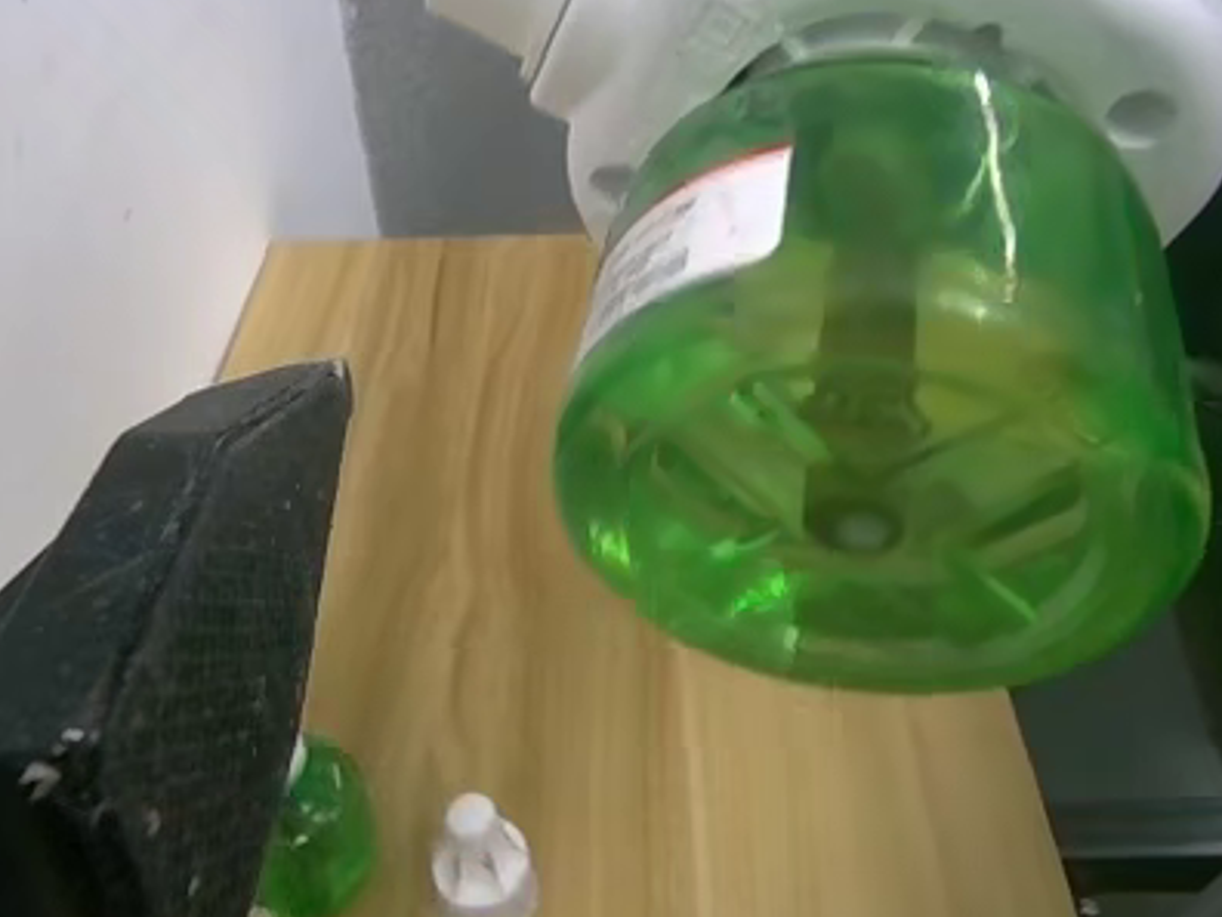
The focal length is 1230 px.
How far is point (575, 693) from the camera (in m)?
0.390
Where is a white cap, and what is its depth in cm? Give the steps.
Location: (479, 866)
Opposite edges: (433, 869), (532, 869)
Apparent span = 532 - 433 = 99 px
True span ≈ 2.6 cm
Distance from the camera = focal length · true span / apparent span = 1230 · 2.6 / 99 = 32.3 cm
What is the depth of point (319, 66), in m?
0.701
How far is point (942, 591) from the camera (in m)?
0.088
